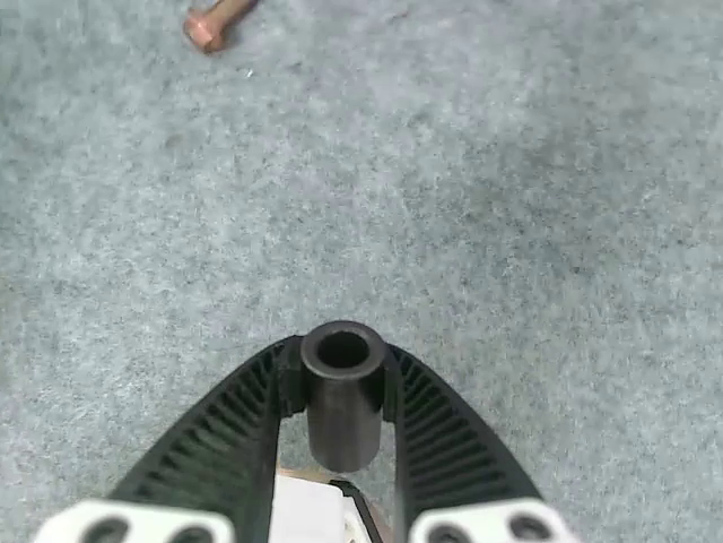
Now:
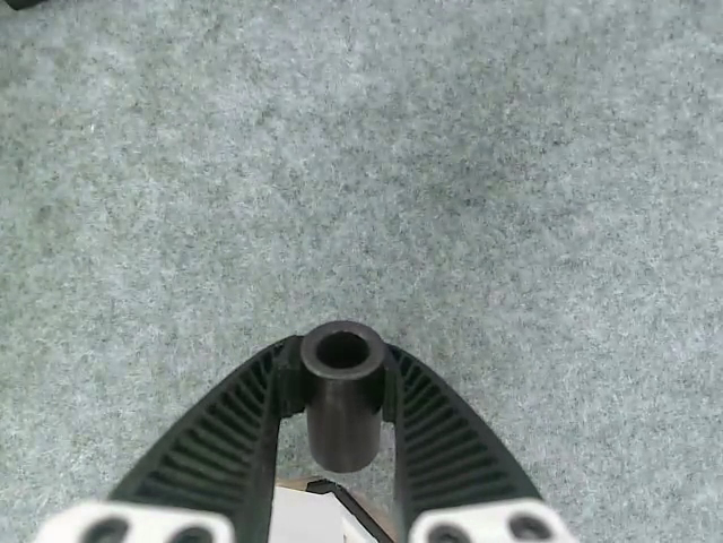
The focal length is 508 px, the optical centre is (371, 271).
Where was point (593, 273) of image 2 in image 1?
[669, 377]
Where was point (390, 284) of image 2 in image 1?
[475, 321]
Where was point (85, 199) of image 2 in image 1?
[218, 139]
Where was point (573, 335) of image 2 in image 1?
[628, 428]
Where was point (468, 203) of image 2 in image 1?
[577, 269]
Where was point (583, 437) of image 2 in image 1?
[601, 525]
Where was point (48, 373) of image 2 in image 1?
[126, 294]
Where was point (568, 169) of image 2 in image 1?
[683, 270]
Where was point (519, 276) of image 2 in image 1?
[599, 356]
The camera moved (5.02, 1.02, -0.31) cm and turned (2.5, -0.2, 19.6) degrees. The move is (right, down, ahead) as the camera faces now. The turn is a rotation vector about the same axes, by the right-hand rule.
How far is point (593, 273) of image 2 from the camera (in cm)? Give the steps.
Match in image 1: (669, 377)
Lens distortion: small
With the camera's turn undone = (669, 377) rotated by (-2.5, 0.2, -19.6) degrees = (695, 292)
Disparity in x = 695 - 593 = 102 px
Pixels from centre = 695 - 371 = 324 px
Depth = (focal length * move right - pixels from centre * move ahead) / disparity = (508 * 5.02 - 324 * (-0.31)) / 102 = (2550.16 - (-100.44)) / 102 = 2650.6 / 102 = 26.0 cm
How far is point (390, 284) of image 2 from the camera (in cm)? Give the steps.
Match in image 1: (475, 321)
Lens distortion: small
With the camera's turn undone = (475, 321) rotated by (-2.5, 0.2, -19.6) degrees = (492, 305)
Disparity in x = 492 - 390 = 102 px
Pixels from centre = 492 - 371 = 121 px
Depth = (focal length * move right - pixels from centre * move ahead) / disparity = (508 * 5.02 - 121 * (-0.31)) / 102 = (2550.16 - (-37.51)) / 102 = 2587.67 / 102 = 25.4 cm
